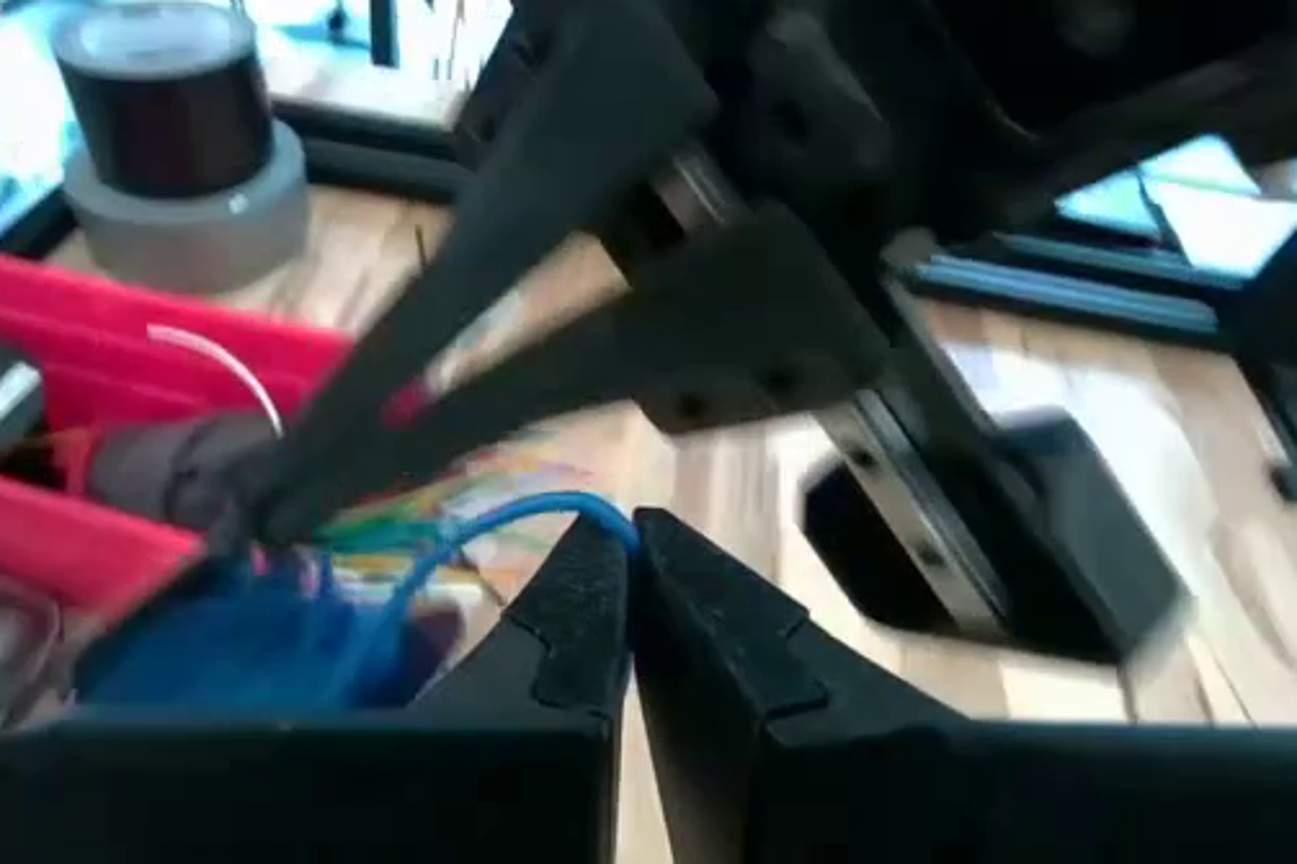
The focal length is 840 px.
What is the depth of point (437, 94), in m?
0.66
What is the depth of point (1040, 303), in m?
0.52
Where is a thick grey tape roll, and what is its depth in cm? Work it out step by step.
Location: (194, 246)
Endpoints: (85, 232), (305, 198)
Size in pixels = sqrt((305 - 85)^2 + (232 - 198)^2) = 223 px
True size ≈ 12.4 cm
Depth = focal length * true size / size in pixels = 840 * 12.4 / 223 = 46.7 cm
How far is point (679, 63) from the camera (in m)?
0.10
